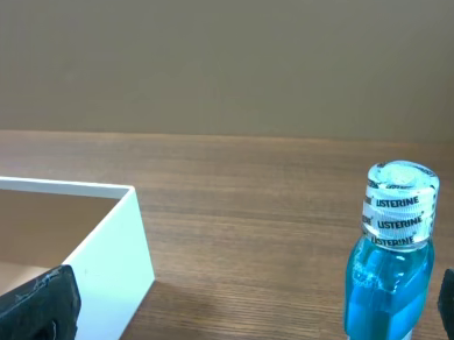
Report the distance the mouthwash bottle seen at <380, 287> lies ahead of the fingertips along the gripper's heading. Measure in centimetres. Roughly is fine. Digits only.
5
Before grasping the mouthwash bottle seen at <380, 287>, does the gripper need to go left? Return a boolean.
False
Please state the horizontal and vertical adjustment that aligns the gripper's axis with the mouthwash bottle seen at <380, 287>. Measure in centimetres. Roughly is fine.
5 right and 5 down
